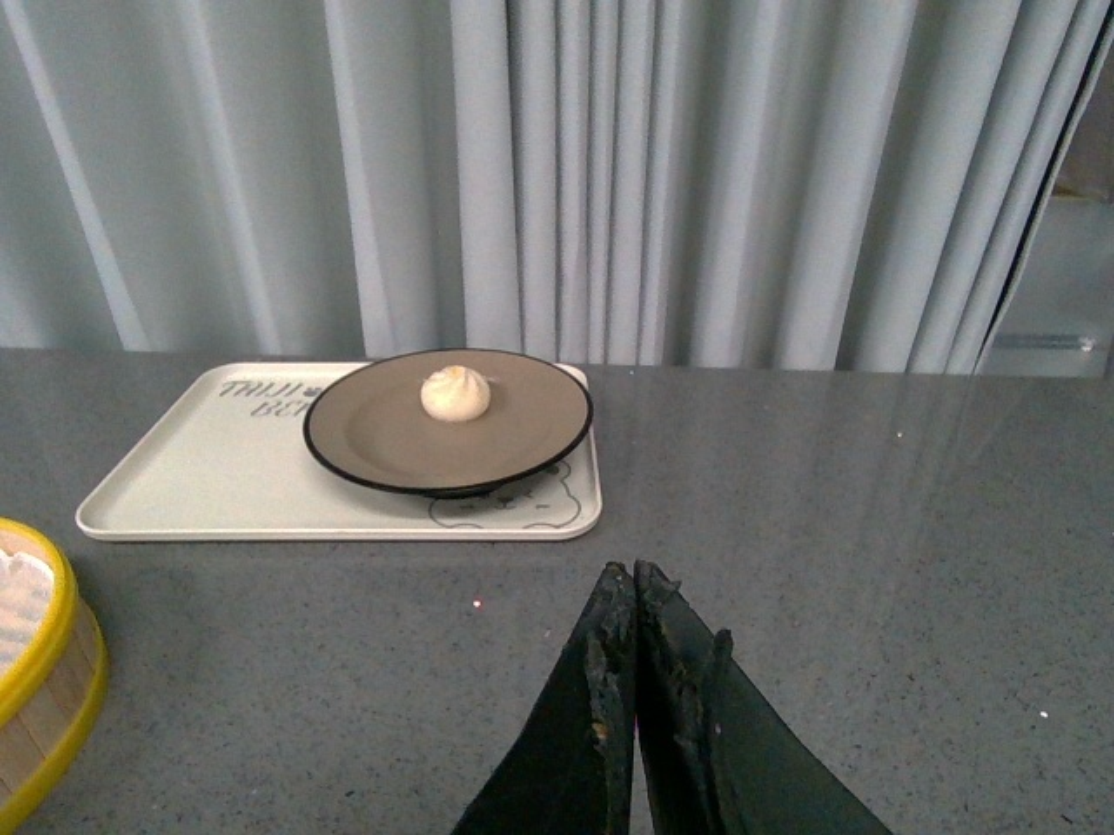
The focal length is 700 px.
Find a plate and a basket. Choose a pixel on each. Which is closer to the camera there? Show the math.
Plate: pixel (369, 430), depth: about 56.5 cm
Basket: pixel (53, 688), depth: about 32.8 cm
Compare the depths: 32.8 < 56.5
Answer: basket
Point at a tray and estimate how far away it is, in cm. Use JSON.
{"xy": [227, 468], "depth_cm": 56.2}
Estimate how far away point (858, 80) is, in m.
0.592
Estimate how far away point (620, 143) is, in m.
0.622
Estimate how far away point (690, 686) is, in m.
0.072
